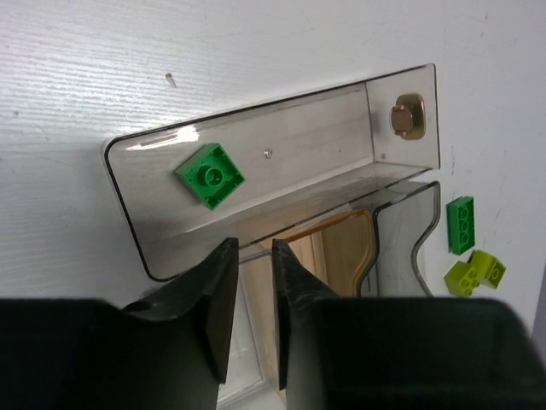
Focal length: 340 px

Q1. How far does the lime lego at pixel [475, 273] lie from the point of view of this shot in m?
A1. 0.396

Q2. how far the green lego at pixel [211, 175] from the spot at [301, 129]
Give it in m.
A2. 0.090

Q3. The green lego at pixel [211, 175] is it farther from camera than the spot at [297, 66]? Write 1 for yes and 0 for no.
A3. 0

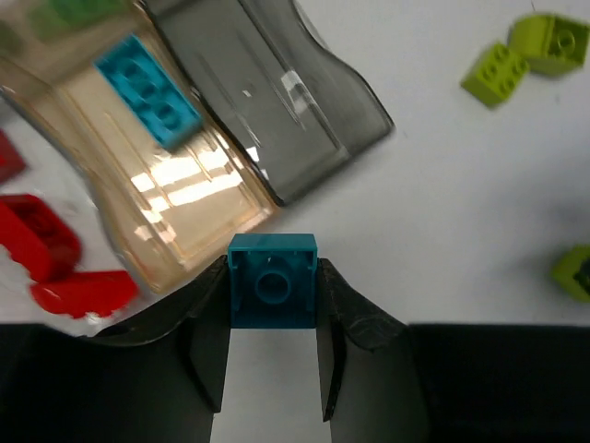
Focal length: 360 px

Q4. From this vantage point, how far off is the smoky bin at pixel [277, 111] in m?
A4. 0.253

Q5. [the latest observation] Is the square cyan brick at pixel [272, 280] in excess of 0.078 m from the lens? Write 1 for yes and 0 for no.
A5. 1

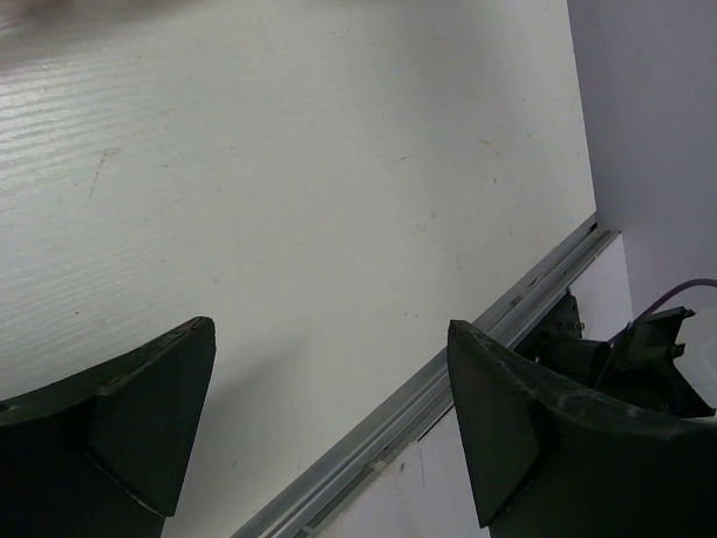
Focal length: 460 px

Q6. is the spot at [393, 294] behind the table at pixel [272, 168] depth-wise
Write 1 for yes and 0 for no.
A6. 1

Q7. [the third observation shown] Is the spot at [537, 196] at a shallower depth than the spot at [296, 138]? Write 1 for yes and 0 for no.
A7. 0

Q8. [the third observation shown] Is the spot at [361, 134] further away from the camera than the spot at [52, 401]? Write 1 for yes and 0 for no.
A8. 1

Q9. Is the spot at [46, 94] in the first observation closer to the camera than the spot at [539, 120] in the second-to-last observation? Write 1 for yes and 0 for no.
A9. 1

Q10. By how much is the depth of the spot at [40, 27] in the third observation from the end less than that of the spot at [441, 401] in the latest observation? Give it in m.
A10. 0.198

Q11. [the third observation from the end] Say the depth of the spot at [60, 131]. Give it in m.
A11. 0.192

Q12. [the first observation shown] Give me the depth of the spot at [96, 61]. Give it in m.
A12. 0.194

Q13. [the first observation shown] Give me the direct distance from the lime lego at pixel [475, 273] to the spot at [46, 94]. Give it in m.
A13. 0.451

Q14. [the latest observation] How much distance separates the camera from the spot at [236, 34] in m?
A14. 0.246

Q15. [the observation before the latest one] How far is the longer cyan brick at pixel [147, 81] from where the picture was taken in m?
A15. 0.223

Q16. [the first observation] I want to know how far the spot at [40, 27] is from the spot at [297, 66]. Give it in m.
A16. 0.165

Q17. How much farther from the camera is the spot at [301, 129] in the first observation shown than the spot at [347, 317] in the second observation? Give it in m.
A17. 0.184

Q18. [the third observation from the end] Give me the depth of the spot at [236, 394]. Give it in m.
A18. 0.290

